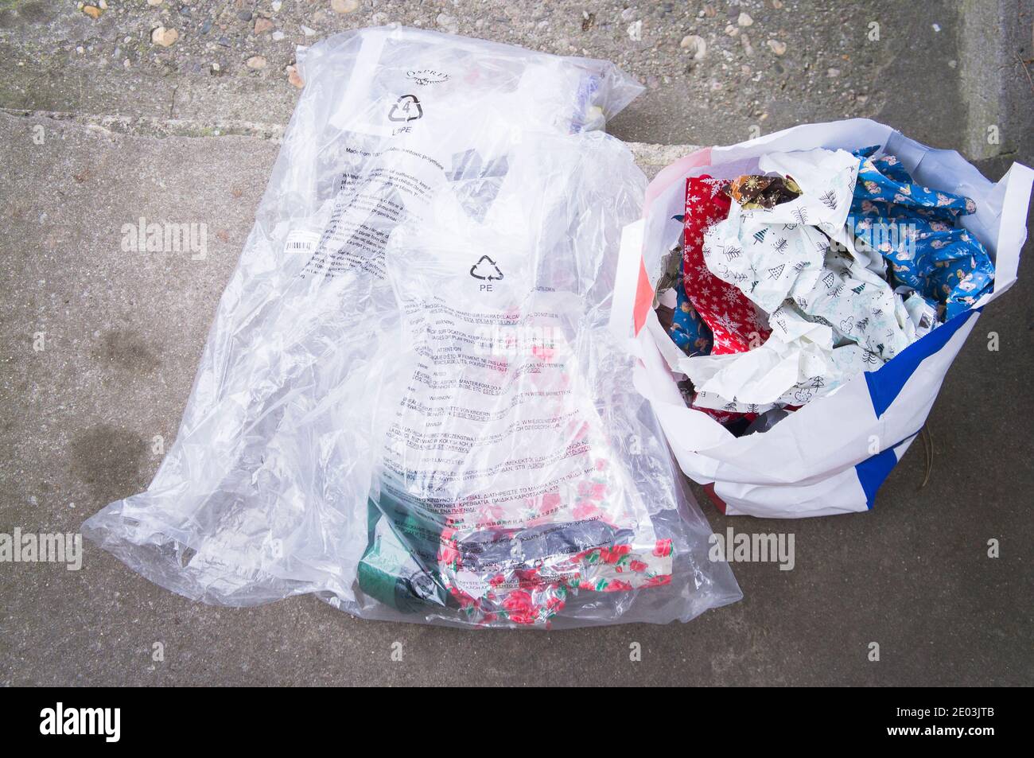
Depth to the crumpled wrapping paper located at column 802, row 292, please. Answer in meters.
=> About 0.839 m.
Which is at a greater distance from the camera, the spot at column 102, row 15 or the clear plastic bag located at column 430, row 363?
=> It would be the spot at column 102, row 15.
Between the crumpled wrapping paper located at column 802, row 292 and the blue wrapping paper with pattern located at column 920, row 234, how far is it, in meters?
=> About 0.123 m.
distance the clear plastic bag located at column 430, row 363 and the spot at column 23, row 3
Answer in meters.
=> Just about 0.712 m.
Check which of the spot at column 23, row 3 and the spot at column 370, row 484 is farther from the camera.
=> The spot at column 23, row 3 is deeper.
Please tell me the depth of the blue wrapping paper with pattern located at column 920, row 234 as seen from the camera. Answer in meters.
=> It's 0.836 m away.
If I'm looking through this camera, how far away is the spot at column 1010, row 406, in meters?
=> 0.959 m, roughly.
